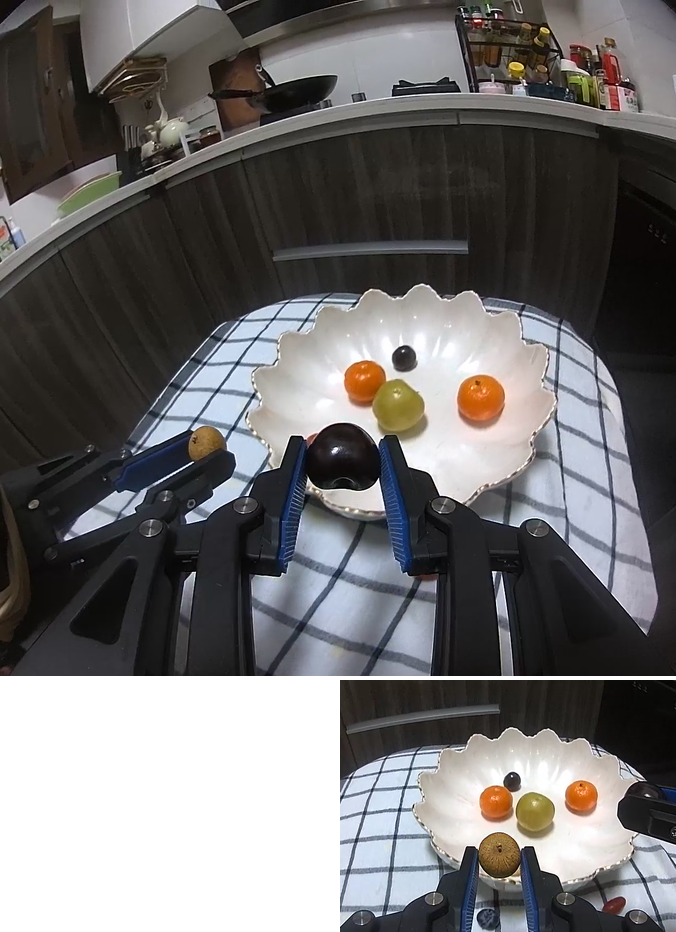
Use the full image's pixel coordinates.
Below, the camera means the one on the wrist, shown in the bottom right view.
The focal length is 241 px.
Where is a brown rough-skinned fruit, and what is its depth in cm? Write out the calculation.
Position in the image: (499, 855)
Opposite edges: (499, 832), (499, 878)
Size in the image = 878 − 832 = 46 px
Real size ≈ 2.2 cm
Distance = focal length × real size ÷ size in the image = 241 × 2.2 ÷ 46 = 11.5 cm
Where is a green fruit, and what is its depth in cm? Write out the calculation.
Position in the image: (534, 810)
Opposite edges: (530, 832), (539, 793)
Size in the image = √((539 − 530)² + (832 − 793)²) = 40 px
Real size ≈ 4.8 cm
Distance = focal length × real size ÷ size in the image = 241 × 4.8 ÷ 40 = 28.9 cm
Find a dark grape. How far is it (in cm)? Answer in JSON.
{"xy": [511, 780], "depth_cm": 35.4}
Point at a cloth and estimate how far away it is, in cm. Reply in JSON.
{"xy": [366, 839], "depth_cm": 28.9}
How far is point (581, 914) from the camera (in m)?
0.069
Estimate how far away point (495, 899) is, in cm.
23.7
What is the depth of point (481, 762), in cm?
37.3
